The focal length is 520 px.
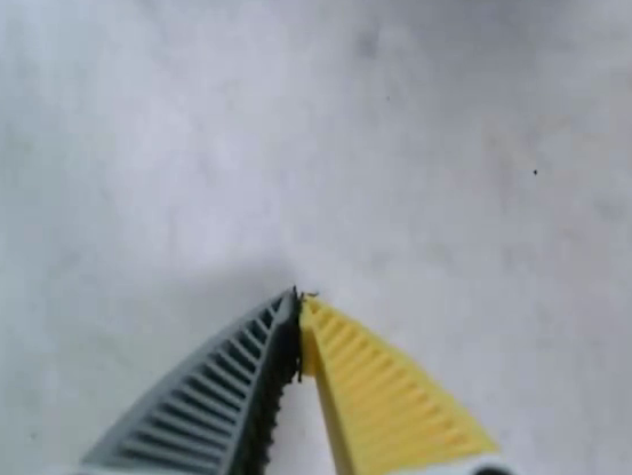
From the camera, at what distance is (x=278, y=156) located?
0.448ft

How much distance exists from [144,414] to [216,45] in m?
0.10

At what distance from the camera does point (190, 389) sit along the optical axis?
0.10 meters

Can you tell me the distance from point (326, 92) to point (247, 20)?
0.097ft

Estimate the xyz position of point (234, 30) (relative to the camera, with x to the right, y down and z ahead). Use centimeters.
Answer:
(-2.2, -5.6, 13.9)

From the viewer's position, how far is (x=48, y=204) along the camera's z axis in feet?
0.46

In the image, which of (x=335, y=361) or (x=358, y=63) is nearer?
(x=335, y=361)

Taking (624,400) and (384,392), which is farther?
(624,400)

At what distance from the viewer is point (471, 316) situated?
0.13m

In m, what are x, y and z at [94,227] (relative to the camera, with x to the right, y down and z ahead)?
(-0.059, -0.003, 0.140)

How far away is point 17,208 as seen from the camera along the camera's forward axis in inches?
5.60

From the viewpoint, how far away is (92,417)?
0.14m

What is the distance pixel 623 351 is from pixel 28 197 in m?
0.16

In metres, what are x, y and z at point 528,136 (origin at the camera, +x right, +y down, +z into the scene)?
(0.054, -0.026, 0.131)

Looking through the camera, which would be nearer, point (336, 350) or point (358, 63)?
point (336, 350)

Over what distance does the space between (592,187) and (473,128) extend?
3.3 centimetres

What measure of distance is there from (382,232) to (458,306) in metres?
0.03

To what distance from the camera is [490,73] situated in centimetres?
13.2

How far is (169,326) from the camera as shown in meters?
0.14

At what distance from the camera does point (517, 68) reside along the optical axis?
0.432 feet

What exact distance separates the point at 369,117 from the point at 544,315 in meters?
0.07
